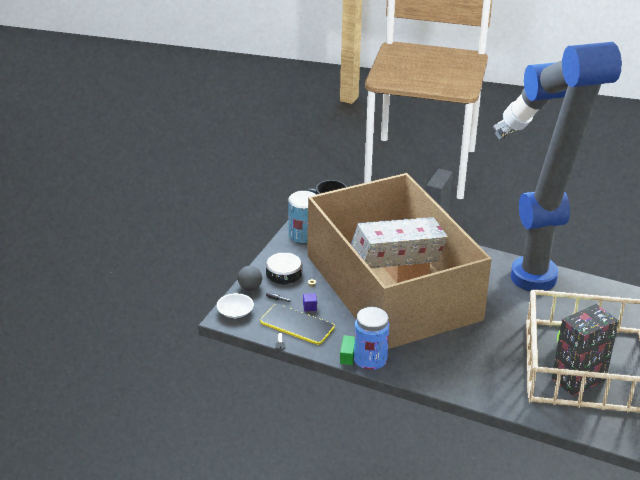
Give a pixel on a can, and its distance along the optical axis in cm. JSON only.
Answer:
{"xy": [284, 268], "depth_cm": 262.8}

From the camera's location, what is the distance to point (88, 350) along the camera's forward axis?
148.81 inches

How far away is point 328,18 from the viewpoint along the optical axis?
213.06 inches

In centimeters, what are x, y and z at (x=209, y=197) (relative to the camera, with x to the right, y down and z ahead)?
(-44.2, -17.0, 455.1)

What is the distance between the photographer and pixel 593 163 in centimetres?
480.8

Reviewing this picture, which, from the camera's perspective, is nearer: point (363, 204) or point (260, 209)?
point (363, 204)

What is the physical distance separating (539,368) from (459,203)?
2309mm

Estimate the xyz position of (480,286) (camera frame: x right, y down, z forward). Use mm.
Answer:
(349, 101, 2473)

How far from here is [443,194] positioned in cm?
395.8

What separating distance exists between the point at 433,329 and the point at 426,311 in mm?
61

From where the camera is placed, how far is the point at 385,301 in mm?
2371

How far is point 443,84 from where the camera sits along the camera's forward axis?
438.4 cm

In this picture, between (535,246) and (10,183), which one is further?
(10,183)

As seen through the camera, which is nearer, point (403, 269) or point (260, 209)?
point (403, 269)

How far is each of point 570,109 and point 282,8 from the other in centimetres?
332.5

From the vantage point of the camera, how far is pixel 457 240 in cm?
255.3

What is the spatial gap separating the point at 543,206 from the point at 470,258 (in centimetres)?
19.6

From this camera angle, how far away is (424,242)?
99.97 inches
